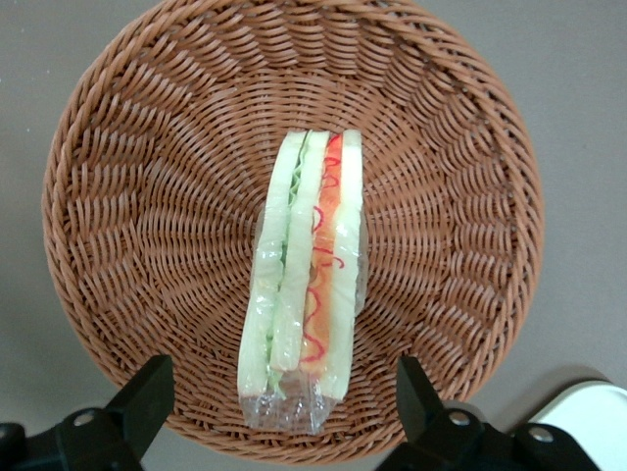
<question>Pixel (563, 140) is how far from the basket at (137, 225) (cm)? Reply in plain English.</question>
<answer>approx 29.9 centimeters</answer>
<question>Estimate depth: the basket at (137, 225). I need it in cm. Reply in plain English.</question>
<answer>About 27.0 centimeters.</answer>
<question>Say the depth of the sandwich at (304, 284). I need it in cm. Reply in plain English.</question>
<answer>Around 17.3 centimeters.</answer>
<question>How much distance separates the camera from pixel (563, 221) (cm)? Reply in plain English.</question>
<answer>Roughly 26.4 centimeters.</answer>
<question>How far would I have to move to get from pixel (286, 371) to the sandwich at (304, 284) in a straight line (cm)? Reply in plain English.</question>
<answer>It's about 3.9 centimeters.</answer>
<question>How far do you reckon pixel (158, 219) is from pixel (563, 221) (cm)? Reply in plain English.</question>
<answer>Close to 28.4 centimeters.</answer>
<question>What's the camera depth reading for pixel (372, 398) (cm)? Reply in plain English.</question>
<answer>About 26.3 centimeters from the camera.</answer>
